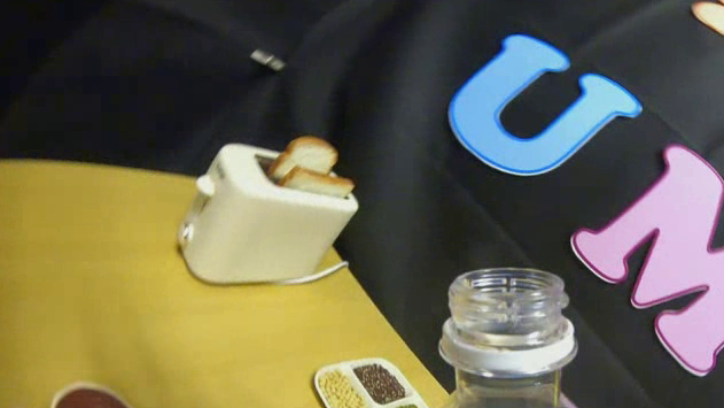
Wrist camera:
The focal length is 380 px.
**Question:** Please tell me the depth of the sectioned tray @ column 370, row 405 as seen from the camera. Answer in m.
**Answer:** around 0.39 metres

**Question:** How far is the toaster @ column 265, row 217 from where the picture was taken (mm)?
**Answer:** around 445 millimetres

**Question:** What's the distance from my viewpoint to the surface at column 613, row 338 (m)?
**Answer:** around 0.44 metres

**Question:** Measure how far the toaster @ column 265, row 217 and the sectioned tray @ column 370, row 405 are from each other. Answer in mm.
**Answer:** around 279 millimetres

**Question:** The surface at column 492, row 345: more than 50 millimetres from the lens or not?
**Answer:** yes

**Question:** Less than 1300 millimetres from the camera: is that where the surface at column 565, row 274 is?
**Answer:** yes

